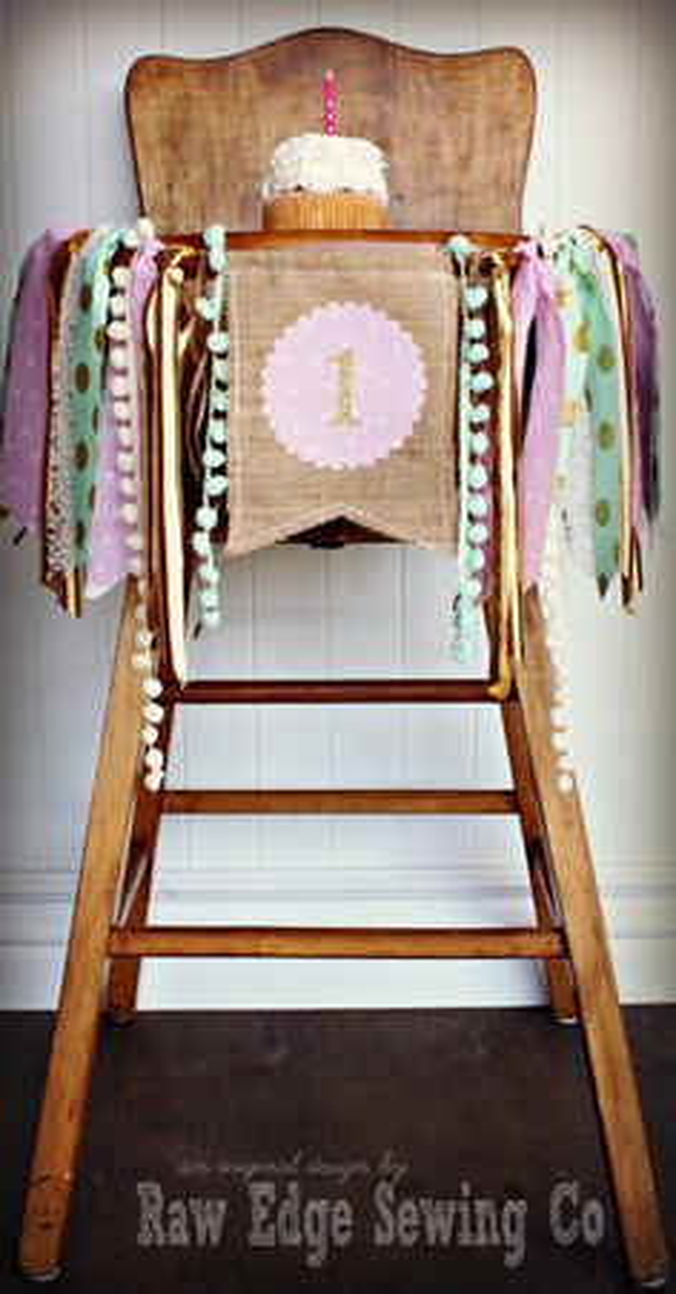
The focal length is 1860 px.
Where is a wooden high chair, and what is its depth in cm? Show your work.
Pixel: (451, 193)
Opposite edges: (330, 30), (640, 1283)
Size in pixels = sqrt((640 - 330)**2 + (1283 - 30)**2) = 1291 px
Actual size ~ 110.8 cm
Depth = focal length * actual size / size in pixels = 1860 * 110.8 / 1291 = 159.6 cm
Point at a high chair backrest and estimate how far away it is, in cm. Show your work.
Pixel: (373, 98)
Opposite edges: (130, 127), (531, 130)
Size in pixels = sqrt((531 - 130)**2 + (130 - 127)**2) = 401 px
Actual size ~ 34.5 cm
Depth = focal length * actual size / size in pixels = 1860 * 34.5 / 401 = 160.0 cm
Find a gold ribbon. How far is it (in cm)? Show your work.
Pixel: (508, 496)
Opposite edges: (496, 256), (508, 691)
Size in pixels = sqrt((508 - 496)**2 + (691 - 256)**2) = 435 px
Actual size ~ 28.7 cm
Depth = focal length * actual size / size in pixels = 1860 * 28.7 / 435 = 122.7 cm
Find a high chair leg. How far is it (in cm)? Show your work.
Pixel: (84, 971)
Opposite edges: (38, 1275), (130, 582)
Size in pixels = sqrt((130 - 38)**2 + (1275 - 582)**2) = 699 px
Actual size ~ 48.4 cm
Depth = focal length * actual size / size in pixels = 1860 * 48.4 / 699 = 128.8 cm
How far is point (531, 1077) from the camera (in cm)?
156.5
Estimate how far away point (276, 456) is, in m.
1.217
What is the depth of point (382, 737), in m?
1.734
